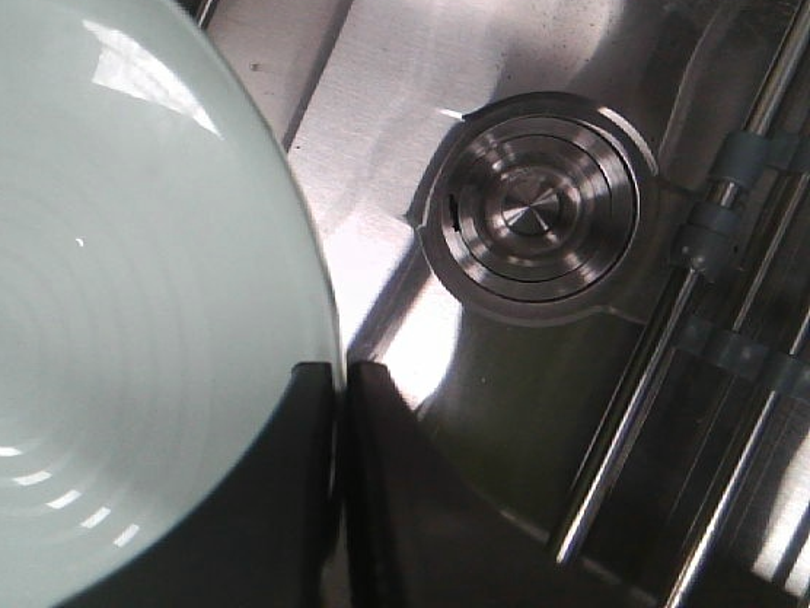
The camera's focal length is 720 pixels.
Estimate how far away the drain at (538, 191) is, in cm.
40.2
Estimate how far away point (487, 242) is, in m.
0.41
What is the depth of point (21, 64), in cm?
15.5
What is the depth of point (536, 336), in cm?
38.9
